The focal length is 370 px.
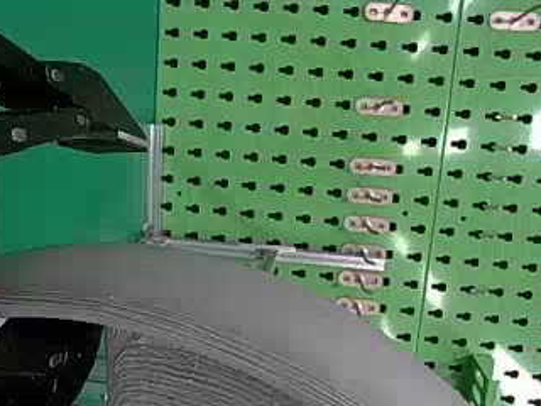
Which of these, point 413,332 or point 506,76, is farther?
point 413,332

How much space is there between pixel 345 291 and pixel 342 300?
1.7cm

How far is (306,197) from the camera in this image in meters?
0.634

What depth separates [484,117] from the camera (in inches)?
22.87

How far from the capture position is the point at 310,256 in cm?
62.9

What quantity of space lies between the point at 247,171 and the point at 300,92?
16.2 centimetres

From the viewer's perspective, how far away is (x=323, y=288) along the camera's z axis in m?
0.651

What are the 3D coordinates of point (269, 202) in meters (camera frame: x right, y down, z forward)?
(0.000, -0.001, 0.644)

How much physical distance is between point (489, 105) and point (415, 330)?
16.07 inches

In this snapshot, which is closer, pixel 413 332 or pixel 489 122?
pixel 489 122

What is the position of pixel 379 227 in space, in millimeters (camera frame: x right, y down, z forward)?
(190, 43, 624)

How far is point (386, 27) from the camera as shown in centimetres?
58.3

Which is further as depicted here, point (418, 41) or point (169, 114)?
point (169, 114)

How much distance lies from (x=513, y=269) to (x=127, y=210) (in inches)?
25.89

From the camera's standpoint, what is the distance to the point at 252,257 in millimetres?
644

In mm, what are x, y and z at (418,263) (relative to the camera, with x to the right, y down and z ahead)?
(259, 105, 621)

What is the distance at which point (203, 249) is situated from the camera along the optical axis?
2.139 feet

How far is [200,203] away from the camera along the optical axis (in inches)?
26.02

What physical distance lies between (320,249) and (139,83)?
15.87 inches

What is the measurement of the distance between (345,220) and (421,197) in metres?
0.140

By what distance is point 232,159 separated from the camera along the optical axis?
64.4cm
